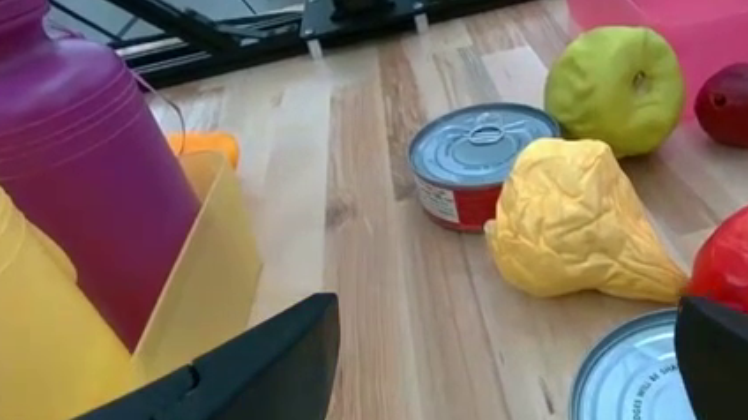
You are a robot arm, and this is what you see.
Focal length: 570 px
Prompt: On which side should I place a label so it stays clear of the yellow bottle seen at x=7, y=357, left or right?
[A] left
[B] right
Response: [B]

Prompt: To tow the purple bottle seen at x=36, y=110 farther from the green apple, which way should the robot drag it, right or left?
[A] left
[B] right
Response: [A]

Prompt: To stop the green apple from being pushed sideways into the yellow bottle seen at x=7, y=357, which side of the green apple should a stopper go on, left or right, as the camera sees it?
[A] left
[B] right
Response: [A]

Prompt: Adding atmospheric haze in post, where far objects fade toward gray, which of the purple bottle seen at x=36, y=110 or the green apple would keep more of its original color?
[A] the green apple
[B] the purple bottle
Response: [B]

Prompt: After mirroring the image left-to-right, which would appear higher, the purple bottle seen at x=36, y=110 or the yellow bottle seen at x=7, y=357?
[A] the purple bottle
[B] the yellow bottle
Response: [A]

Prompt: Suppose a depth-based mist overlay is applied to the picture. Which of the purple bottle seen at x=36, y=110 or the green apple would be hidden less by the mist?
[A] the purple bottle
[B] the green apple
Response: [A]

